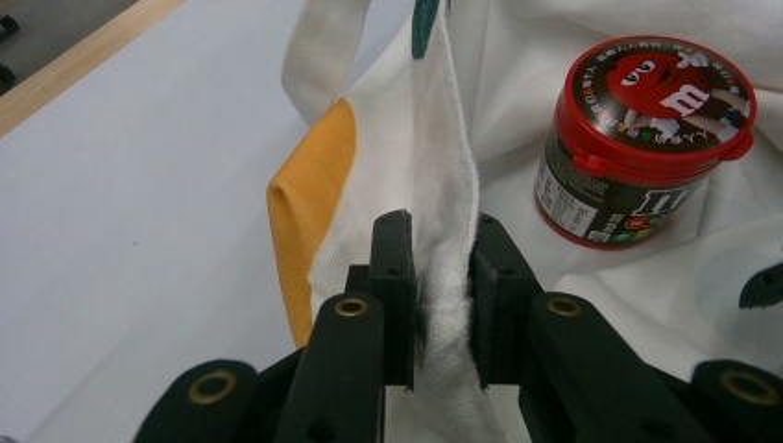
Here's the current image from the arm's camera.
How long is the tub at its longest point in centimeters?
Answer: 8.8
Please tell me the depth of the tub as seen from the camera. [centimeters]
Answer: 13.6
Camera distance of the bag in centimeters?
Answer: 11.7
